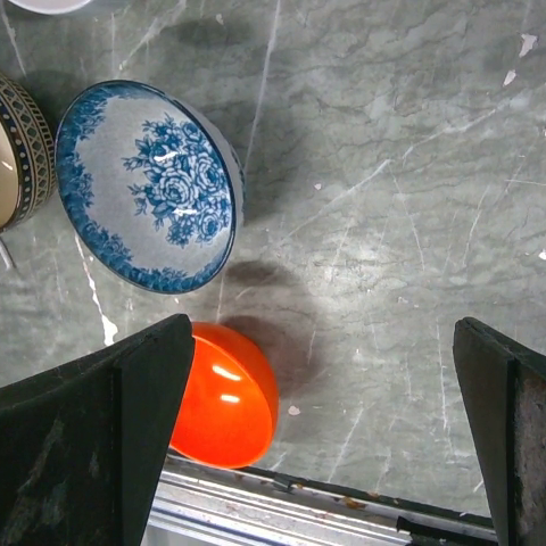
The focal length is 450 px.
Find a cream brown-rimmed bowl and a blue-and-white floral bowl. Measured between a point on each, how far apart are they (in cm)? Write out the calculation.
Cream brown-rimmed bowl: pixel (21, 188), depth ≈ 26.8 cm
Blue-and-white floral bowl: pixel (152, 181), depth ≈ 29.2 cm
Gap across the image ≈ 7.1 cm
Depth gap = 29.2 − 26.8 = 2.4 cm
Distance = √(gap across the image² + depth gap²) = √(7.1² + 2.4²) = 7.5 cm
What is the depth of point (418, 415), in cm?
31.6
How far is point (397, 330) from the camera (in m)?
0.29
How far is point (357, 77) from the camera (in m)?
0.24
